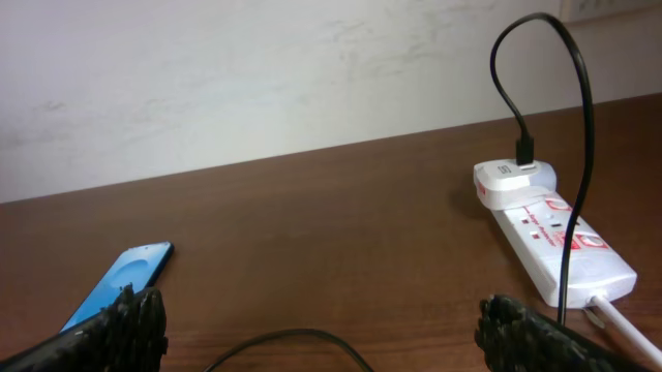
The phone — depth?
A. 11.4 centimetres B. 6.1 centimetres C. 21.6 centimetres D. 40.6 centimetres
D
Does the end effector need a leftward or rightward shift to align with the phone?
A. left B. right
A
